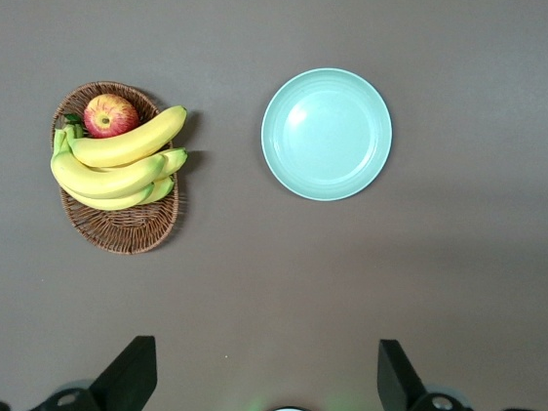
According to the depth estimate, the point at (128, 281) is 700 mm from the camera.
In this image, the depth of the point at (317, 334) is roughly 671 mm.
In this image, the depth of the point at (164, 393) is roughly 740 mm.
